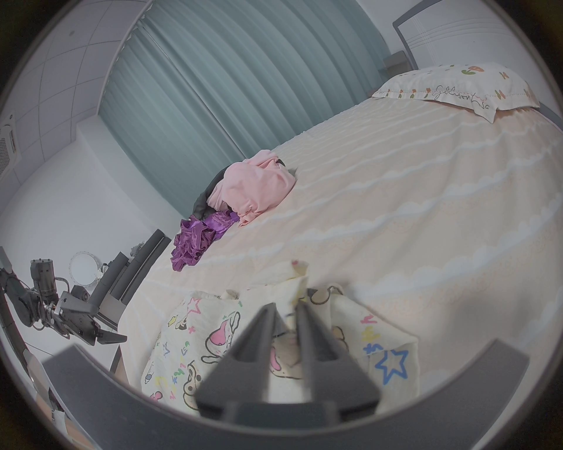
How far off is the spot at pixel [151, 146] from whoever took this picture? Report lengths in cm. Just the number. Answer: 148.6
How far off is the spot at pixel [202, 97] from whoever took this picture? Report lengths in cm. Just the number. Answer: 108.2
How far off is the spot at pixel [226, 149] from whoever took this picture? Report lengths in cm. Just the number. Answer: 143.7
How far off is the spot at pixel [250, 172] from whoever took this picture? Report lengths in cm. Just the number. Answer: 30.9
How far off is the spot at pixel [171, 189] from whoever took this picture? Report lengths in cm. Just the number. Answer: 193.9
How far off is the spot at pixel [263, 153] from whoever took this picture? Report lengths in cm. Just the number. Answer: 37.3
